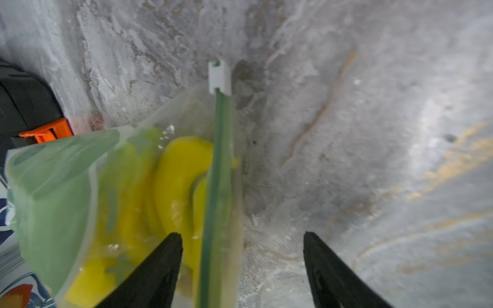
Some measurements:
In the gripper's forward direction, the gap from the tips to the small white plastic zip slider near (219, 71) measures 40 mm.
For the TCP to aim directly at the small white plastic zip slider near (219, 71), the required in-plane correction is 13 mm to the left and 79 mm up.
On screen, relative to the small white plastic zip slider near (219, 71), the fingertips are lower.
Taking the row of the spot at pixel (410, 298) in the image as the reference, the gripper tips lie above it.
